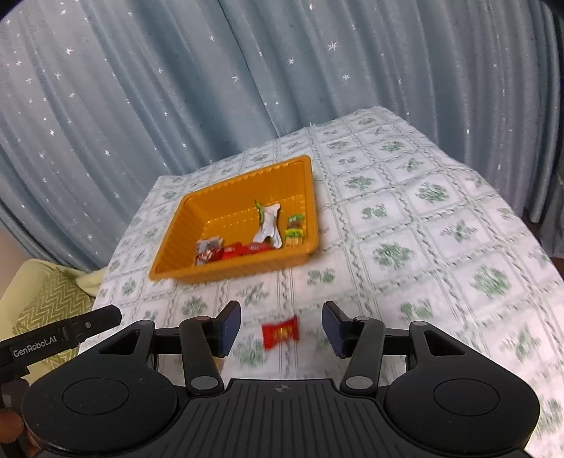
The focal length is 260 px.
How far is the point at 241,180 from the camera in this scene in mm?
474

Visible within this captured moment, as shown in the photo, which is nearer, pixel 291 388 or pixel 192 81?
pixel 291 388

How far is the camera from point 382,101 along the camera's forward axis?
69.6 cm

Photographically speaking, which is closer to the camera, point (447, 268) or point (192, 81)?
point (447, 268)

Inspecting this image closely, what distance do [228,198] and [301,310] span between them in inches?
10.95

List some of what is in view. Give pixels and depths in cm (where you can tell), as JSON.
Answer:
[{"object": "small red snack packet", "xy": [280, 332], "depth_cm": 29.6}, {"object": "green chevron cushion", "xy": [46, 303]}, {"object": "orange plastic tray", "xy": [247, 176], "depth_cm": 47.1}]

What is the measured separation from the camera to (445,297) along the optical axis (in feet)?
0.827

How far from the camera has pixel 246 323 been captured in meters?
0.338

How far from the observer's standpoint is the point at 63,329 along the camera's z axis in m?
0.126

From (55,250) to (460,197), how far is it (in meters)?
1.611

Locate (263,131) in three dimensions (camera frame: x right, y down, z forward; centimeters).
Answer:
(-5.5, -33.7, 74.5)

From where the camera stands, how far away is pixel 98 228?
101.2 cm

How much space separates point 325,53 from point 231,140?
0.411 meters

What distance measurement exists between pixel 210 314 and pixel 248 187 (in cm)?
24.0

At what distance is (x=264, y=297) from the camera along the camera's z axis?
35.8 cm

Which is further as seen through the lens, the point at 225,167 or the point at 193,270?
the point at 225,167

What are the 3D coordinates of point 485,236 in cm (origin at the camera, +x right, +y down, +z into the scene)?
(27.1, -0.9, 27.3)

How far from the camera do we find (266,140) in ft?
2.508
